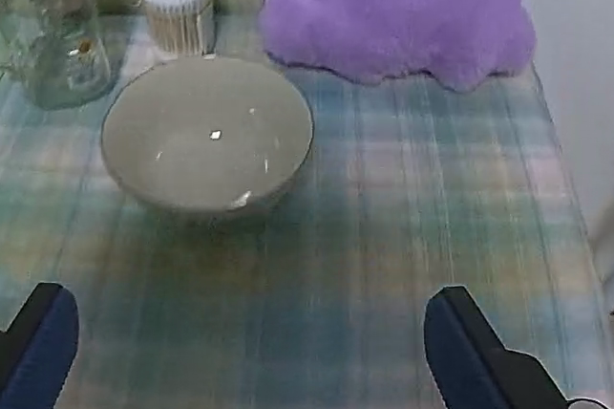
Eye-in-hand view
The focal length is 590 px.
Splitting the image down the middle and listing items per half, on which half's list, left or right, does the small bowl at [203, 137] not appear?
right
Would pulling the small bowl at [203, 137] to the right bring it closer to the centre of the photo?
yes
